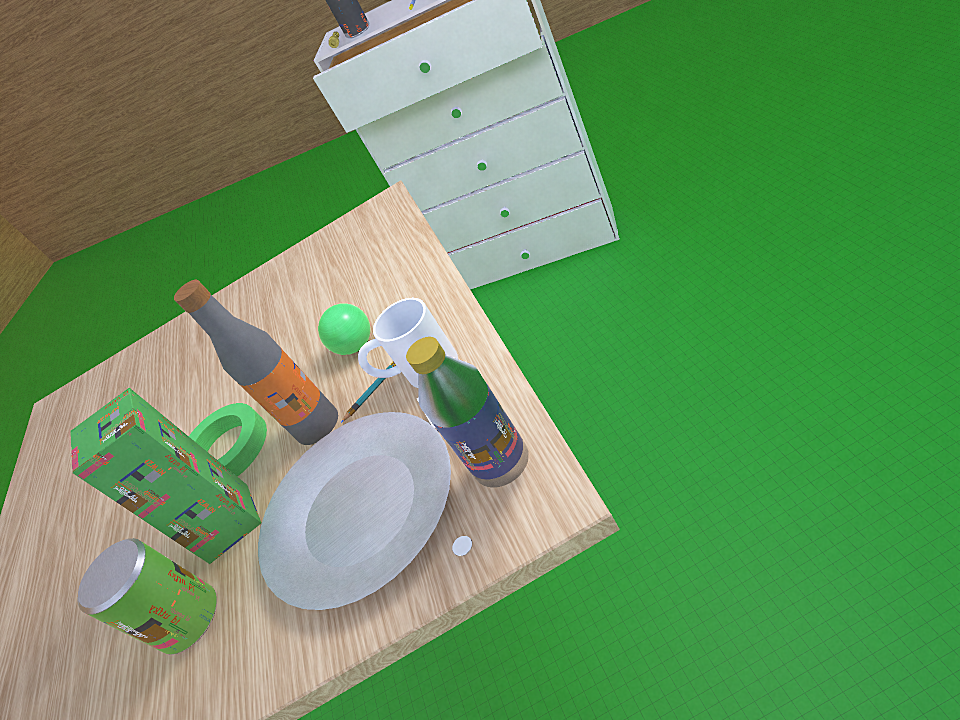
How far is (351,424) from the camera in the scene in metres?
0.76

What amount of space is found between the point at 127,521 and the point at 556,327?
1.23 metres

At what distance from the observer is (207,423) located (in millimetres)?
874

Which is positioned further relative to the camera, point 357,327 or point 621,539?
point 621,539

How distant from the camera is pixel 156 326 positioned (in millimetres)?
2902

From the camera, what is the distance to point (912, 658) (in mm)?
1024

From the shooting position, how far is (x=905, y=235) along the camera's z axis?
5.108ft

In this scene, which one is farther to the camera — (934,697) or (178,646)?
(934,697)

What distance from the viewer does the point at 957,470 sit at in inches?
46.22

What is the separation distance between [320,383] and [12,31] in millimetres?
3390

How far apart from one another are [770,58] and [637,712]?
2.12 metres

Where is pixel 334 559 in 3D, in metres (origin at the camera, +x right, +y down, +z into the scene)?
(-0.144, 0.197, 0.660)

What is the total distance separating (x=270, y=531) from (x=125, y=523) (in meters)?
0.27

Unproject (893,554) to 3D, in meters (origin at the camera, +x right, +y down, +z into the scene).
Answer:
(0.697, 0.328, 1.129)

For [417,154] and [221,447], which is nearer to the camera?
[221,447]

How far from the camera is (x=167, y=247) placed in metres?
3.47

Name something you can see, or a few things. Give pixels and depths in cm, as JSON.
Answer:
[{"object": "plate", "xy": [354, 511], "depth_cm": 69.1}, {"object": "mug", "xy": [397, 326], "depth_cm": 78.4}]

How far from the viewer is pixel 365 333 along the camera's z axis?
0.85 metres
